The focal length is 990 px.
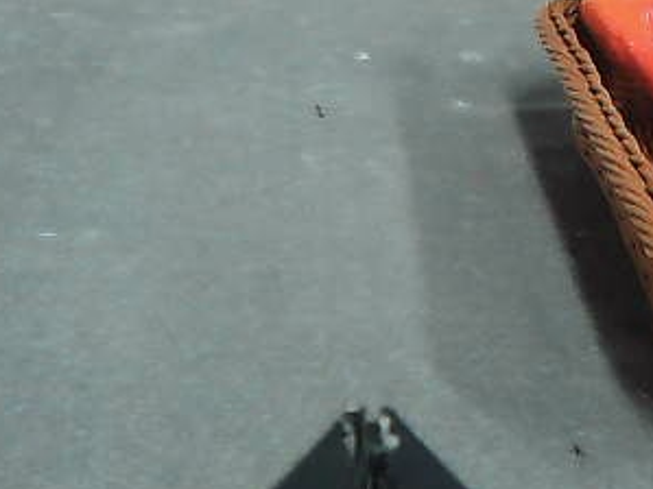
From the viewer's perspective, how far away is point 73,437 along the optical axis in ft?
0.992

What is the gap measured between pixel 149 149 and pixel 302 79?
113 millimetres

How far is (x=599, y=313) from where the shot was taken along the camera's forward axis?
367 millimetres

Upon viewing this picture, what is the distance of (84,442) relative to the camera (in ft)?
0.989

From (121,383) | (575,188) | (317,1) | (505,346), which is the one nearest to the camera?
(121,383)

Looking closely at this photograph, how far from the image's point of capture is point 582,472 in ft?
0.978

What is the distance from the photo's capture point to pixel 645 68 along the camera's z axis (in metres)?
0.439

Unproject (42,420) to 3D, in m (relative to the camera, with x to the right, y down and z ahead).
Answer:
(-0.087, 0.054, 0.308)

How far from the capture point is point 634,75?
44.9 cm

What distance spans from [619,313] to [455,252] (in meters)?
0.070

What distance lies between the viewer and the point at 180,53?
567mm

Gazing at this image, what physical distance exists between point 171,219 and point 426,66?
219mm

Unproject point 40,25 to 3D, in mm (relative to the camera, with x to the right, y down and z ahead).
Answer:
(-169, -130, 596)

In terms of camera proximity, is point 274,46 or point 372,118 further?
point 274,46

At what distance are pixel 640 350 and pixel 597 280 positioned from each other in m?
0.044

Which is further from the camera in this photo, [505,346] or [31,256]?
[31,256]

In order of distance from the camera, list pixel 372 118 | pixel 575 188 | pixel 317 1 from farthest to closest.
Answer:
pixel 317 1
pixel 372 118
pixel 575 188

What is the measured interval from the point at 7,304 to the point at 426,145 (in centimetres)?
21.6

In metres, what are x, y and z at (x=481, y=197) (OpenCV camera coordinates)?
(0.069, -0.021, 0.439)

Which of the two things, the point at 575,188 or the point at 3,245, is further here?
the point at 575,188

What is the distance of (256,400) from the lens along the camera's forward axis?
32.0cm

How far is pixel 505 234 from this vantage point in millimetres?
413

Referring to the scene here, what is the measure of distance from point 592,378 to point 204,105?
0.846ft
